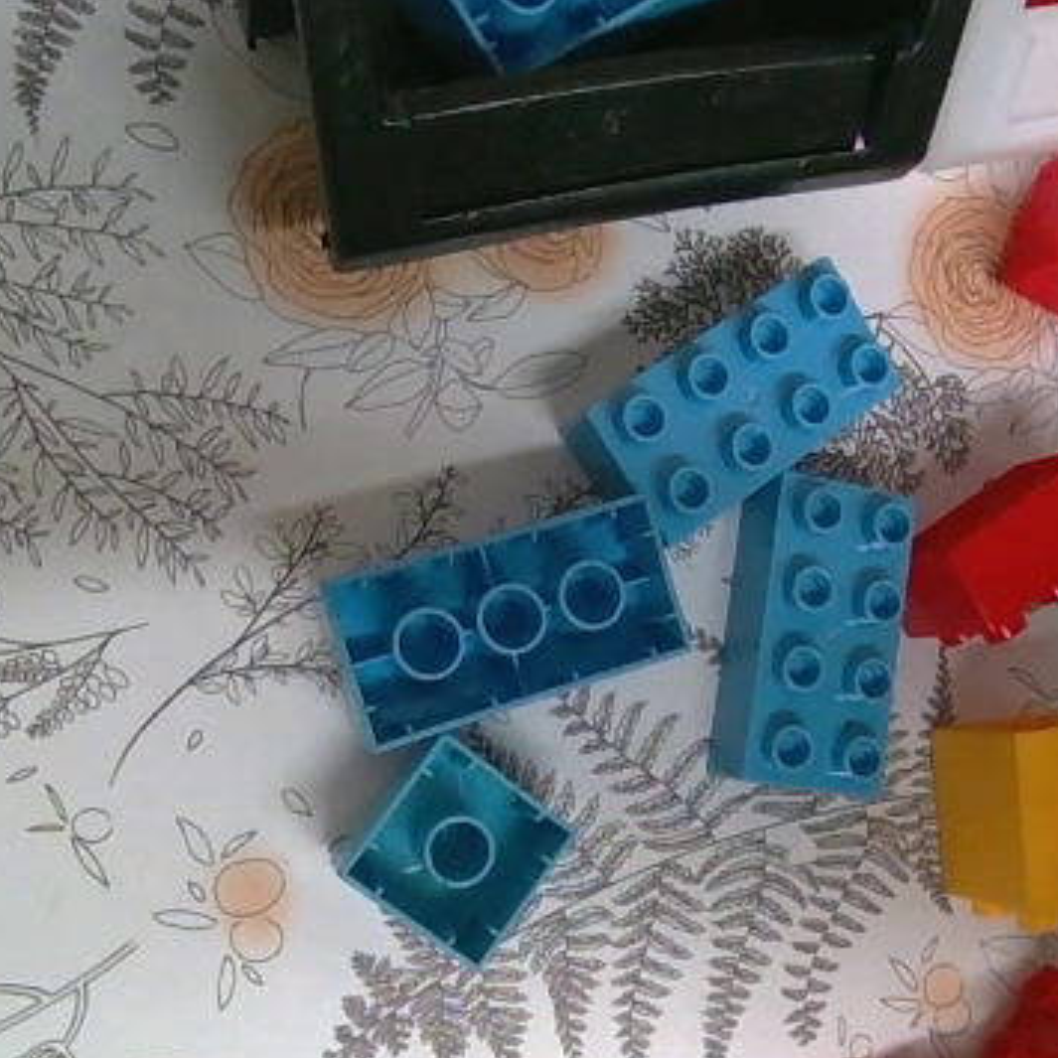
Query: What depth would a depth sensor at the camera report for the blue brick near (731, 409)?
Result: 230 mm
Query: What's the distance to the blue lego near (460, 850) from the camera position?
Result: 215 mm
Query: 10 mm of clearance, enough for the blue brick near (731, 409)? Reply YES or NO.
Result: NO
Query: More than 10 mm wide: is that true of the blue lego near (460, 850)? Reply YES or NO.
Result: YES
Query: How far apart are the blue brick near (731, 409) and the blue lego near (460, 850) in real space, point to point?
Result: 101 mm
Query: Give the true size of the blue brick near (731, 409) along its longest axis.
Result: 65 mm
